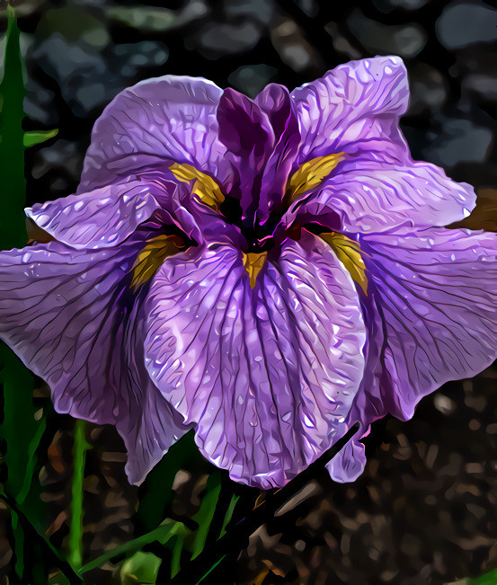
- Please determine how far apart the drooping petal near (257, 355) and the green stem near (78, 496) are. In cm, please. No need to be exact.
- It's about 12 centimeters.
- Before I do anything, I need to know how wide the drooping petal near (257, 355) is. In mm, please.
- roughly 66 millimeters
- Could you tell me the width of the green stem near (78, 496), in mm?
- Around 4 millimeters, I'd say.
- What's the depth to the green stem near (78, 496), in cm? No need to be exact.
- It's roughly 32 centimeters from the lens.
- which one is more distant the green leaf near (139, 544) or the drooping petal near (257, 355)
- It's the green leaf.
